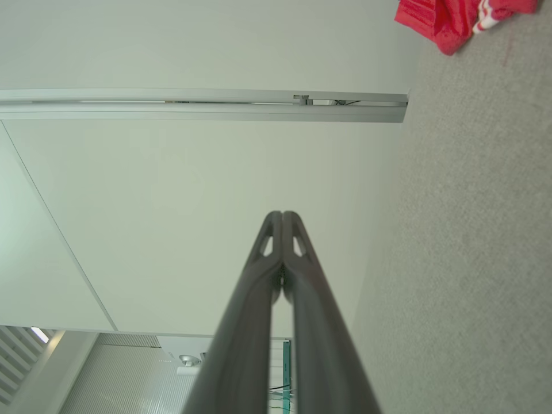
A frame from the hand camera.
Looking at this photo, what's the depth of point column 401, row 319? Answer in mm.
Roughly 327 mm.
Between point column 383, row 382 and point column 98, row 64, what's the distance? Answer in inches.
Somewhere around 32.1 in.
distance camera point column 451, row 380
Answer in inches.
Depth: 8.8 in.
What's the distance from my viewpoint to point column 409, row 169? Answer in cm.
Estimated at 32.6 cm.
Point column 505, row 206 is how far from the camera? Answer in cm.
Roughly 17.1 cm.
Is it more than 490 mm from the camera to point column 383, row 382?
Nope
